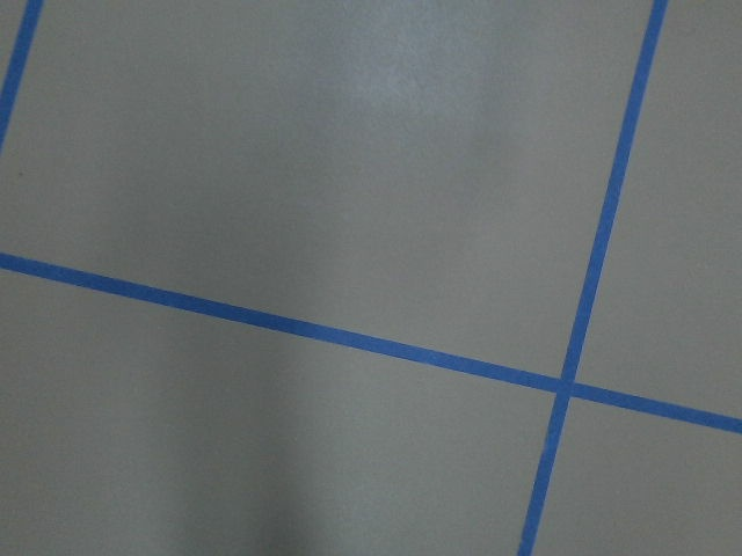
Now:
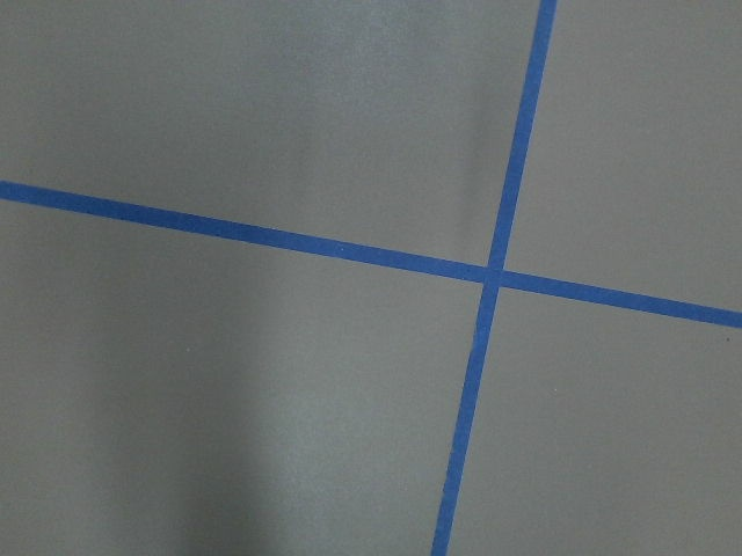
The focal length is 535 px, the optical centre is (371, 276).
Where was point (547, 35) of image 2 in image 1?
[621, 180]
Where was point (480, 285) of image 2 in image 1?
[553, 394]
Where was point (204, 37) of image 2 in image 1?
[331, 172]
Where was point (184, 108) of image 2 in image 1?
[310, 230]
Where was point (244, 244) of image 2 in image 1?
[350, 348]
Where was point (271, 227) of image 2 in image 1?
[375, 334]
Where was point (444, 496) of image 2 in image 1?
out of view
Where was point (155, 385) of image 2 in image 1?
[265, 466]
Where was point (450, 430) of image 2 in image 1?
[521, 524]
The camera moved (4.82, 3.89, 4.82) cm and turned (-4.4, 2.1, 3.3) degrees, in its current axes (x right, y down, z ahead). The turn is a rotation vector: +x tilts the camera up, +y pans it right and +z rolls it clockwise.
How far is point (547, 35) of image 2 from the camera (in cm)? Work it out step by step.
In image 1: (621, 180)
Lens distortion: small
Corrected for the turn = (621, 180) rotated by (4.4, -2.1, -3.3) degrees = (595, 125)
Disparity in y = 125 - 35 = 90 px
Pixels from centre = 125 - 276 = -151 px
Depth = (focal length * move down - pixels from centre * move ahead) / disparity = (535 * 3.89 - (-151) * 4.82) / 90 = (2081.15 - (-727.82)) / 90 = 2808.97 / 90 = 31.2 cm
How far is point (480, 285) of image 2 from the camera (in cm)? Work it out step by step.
In image 1: (553, 394)
Lens distortion: small
Corrected for the turn = (553, 394) rotated by (4.4, -2.1, -3.3) degrees = (534, 341)
Disparity in y = 341 - 285 = 56 px
Pixels from centre = 341 - 276 = 65 px
Depth = (focal length * move down - pixels from centre * move ahead) / disparity = (535 * 3.89 - 65 * 4.82) / 56 = (2081.15 - 313.3) / 56 = 1767.85 / 56 = 31.6 cm
